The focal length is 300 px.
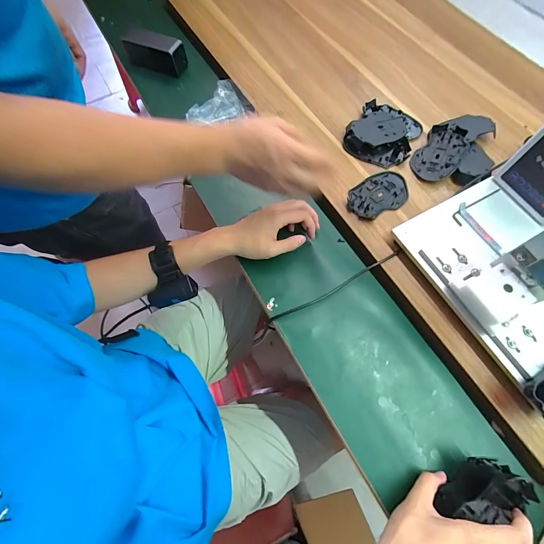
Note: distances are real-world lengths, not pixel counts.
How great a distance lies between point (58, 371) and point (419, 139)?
658 millimetres

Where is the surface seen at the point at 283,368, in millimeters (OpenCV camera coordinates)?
(45, 369, 1144)

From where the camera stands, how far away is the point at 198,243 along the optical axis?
0.457 meters

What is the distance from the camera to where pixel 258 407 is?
1.931ft

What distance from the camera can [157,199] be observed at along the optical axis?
4.339 ft

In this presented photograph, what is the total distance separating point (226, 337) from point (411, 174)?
0.470 metres

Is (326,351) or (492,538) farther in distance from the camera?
(326,351)

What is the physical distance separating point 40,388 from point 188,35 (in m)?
0.776

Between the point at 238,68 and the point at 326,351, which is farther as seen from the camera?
the point at 238,68

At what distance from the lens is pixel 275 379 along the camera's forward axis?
1113 millimetres

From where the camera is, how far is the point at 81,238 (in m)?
0.524

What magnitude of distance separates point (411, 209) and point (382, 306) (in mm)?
178

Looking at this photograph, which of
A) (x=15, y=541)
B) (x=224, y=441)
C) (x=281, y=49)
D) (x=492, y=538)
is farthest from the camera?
(x=281, y=49)

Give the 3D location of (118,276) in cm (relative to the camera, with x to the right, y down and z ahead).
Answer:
(-23.1, 0.7, 44.9)

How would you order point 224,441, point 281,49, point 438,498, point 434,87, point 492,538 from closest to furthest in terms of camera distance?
point 492,538
point 438,498
point 224,441
point 434,87
point 281,49

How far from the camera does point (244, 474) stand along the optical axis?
49.8 cm

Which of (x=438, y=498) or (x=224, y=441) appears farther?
(x=224, y=441)

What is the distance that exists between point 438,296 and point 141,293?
44.5 centimetres

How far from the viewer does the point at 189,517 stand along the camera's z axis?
43.6 cm

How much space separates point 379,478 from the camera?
370 mm

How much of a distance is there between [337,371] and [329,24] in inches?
31.60

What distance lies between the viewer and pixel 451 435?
38.8 cm

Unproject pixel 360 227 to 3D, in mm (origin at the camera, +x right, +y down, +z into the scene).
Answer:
(144, -72, 487)
